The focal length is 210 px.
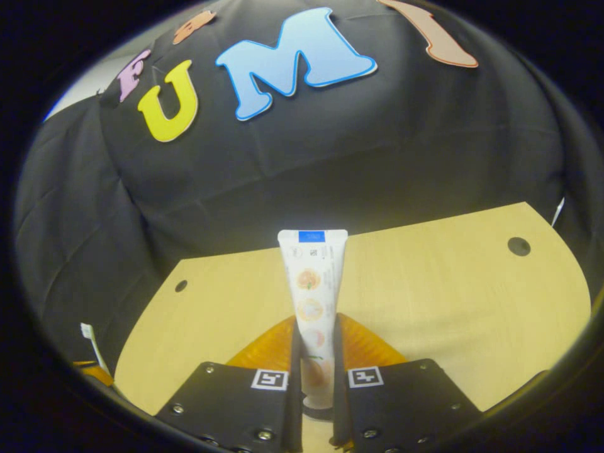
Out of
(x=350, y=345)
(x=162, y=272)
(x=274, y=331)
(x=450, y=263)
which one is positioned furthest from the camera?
(x=162, y=272)

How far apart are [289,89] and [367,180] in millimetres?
283

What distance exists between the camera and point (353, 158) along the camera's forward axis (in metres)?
0.382

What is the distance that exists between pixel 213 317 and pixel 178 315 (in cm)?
13.2

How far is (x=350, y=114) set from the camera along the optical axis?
0.332 meters

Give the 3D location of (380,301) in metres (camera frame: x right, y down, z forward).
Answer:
(0.120, 0.130, 0.274)

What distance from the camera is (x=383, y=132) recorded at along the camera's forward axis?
334 mm

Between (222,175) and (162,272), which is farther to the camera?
(162,272)

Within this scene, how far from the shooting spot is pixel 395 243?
374mm

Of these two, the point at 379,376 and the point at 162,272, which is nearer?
the point at 379,376

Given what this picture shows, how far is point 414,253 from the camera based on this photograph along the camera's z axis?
32.9 cm

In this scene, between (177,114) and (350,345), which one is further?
(177,114)

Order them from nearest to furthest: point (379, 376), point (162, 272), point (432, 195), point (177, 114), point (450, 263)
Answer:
1. point (379, 376)
2. point (450, 263)
3. point (432, 195)
4. point (177, 114)
5. point (162, 272)

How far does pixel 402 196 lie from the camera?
396 mm

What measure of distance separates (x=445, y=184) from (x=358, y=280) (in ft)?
0.994

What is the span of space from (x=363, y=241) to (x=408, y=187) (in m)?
0.167

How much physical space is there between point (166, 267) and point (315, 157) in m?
0.919

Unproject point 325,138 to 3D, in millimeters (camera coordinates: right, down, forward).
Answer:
(45, -205, 376)

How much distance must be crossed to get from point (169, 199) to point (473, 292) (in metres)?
0.870

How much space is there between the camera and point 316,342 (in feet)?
0.366

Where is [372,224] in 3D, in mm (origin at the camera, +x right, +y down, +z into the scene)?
(164, -6, 450)

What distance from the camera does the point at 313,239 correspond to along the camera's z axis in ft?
0.355

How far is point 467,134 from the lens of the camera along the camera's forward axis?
10.85 inches
